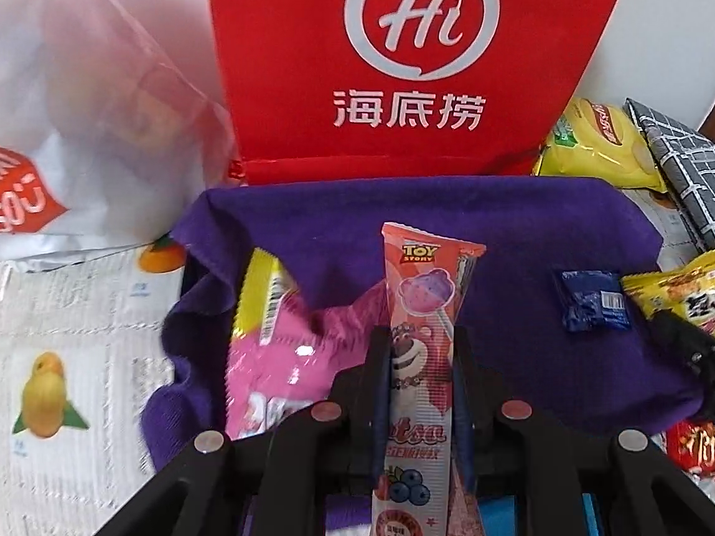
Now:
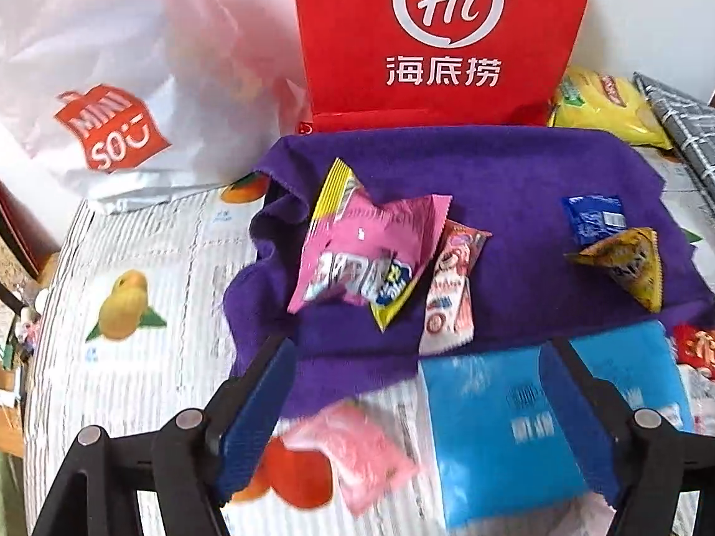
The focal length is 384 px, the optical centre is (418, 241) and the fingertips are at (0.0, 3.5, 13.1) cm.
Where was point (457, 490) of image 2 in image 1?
out of view
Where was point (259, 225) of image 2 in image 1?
[174, 330]
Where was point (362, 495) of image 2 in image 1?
out of view
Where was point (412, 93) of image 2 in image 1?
[368, 136]
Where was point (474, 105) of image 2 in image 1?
[447, 152]
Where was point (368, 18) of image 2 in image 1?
[310, 41]
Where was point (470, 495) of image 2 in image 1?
out of view
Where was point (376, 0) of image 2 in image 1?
[321, 15]
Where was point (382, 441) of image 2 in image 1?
out of view
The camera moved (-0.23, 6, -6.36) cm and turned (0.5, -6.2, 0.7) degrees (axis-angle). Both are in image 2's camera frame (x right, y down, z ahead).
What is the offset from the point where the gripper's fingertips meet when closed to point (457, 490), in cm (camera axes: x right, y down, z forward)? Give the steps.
In image 1: out of view, so can't triangulate
Estimated depth ≈ 14.5 cm
Right of the camera ≈ 1.7 cm
Down from the camera ≈ 11.1 cm
From the fingertips = (right, down, depth) − fingertips = (1.7, 11.1, 14.5) − (0.0, 3.5, 13.1) = (1.7, 7.6, 1.4) cm
Is that point where the fingertips would close? no
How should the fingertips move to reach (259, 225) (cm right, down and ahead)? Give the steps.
In image 1: (174, 330)
Lens distortion: too large to triangulate
Estimated depth ≈ 24.2 cm
Right of the camera ≈ -10.6 cm
Down from the camera ≈ -1.1 cm
From the fingertips = (right, down, depth) − fingertips = (-10.6, -1.1, 24.2) − (0.0, 3.5, 13.1) = (-10.6, -4.6, 11.1) cm
Is that point where the fingertips would close? no
